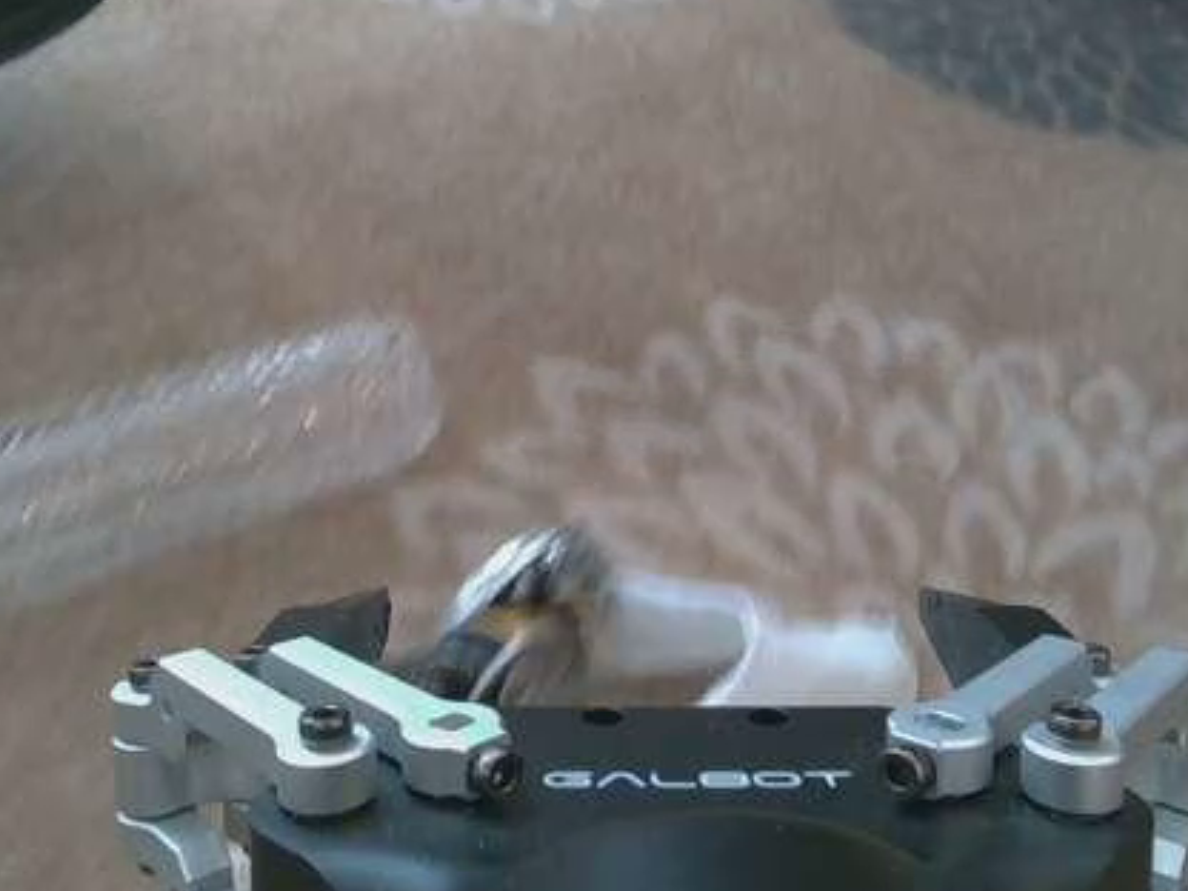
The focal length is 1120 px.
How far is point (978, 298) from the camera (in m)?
0.575
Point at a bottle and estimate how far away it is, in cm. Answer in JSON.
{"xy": [135, 475], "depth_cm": 38.0}
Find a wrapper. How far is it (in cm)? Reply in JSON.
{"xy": [535, 598], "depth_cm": 34.5}
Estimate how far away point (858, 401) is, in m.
0.509
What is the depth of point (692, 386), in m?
0.505
